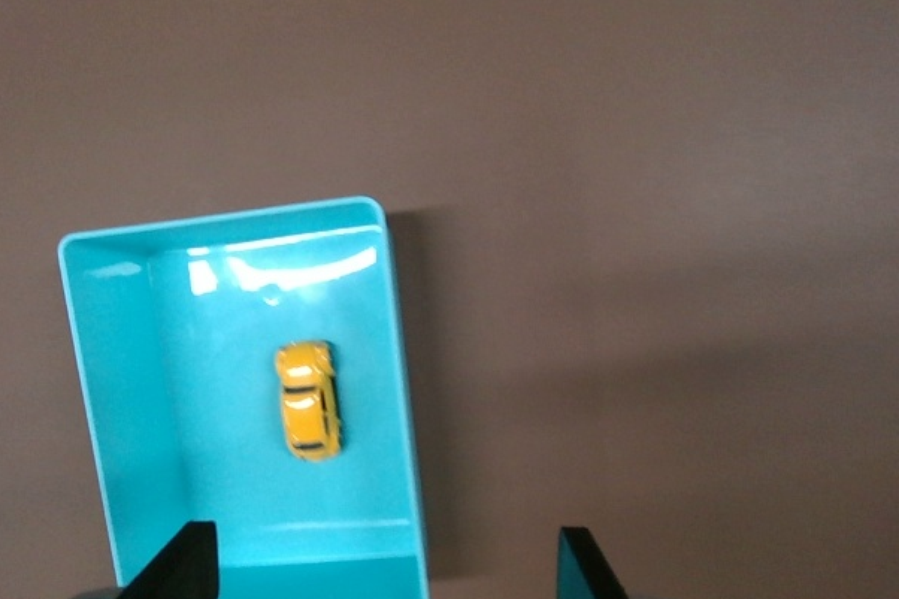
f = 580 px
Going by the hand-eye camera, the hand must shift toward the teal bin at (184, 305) up.
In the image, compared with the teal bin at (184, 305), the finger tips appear lower.
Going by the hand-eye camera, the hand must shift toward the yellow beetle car up.
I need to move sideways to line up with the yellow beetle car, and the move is 9.3 cm to the left.
